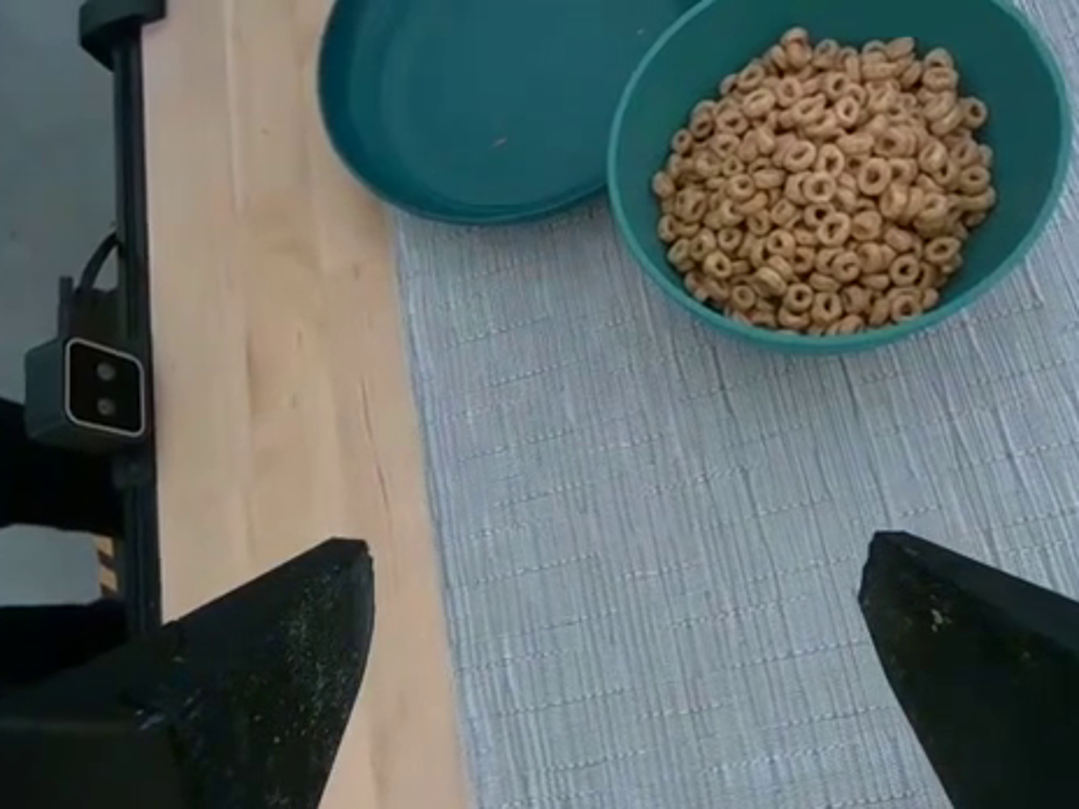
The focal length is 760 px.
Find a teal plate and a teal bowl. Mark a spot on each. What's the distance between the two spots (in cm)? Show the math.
Teal plate: at (473, 84), depth ≈ 38.3 cm
Teal bowl: at (680, 84), depth ≈ 30.0 cm
Gap across the image ≈ 9.8 cm
Depth gap = 38.3 − 30.0 = 8.3 cm
Distance = √(gap across the image² + depth gap²) = √(9.8² + 8.3²) = 12.8 cm
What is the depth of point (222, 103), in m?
0.431
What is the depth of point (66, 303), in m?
0.371
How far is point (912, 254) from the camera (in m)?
0.274
